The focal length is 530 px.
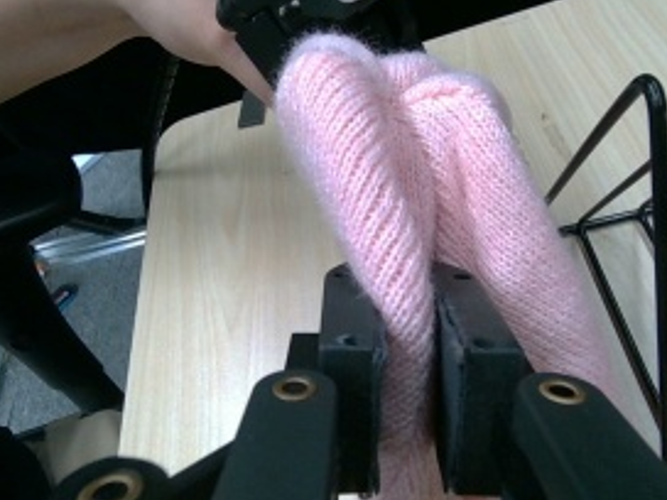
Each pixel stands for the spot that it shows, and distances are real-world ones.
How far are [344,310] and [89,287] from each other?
134.5 cm

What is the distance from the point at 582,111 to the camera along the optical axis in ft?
1.10

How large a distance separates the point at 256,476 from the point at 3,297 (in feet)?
1.51

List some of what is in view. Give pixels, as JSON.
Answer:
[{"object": "cloth", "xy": [400, 155]}]

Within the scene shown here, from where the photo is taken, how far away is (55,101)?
1148 mm

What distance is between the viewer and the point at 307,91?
0.300 feet

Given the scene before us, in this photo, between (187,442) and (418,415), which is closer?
(418,415)

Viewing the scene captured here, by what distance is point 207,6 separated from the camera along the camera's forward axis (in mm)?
223

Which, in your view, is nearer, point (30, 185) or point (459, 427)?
point (459, 427)

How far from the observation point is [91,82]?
1098mm

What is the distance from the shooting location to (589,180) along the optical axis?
30.4 centimetres

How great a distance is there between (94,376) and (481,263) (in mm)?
537

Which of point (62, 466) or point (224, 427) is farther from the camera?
point (62, 466)

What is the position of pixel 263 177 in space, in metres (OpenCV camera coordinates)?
(-0.049, -0.051, 0.381)

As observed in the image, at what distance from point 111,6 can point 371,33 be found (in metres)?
0.13

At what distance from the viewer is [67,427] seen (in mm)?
433

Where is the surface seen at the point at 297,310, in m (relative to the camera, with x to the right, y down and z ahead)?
(-0.020, 0.035, 0.309)

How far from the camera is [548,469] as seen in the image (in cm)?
6.0
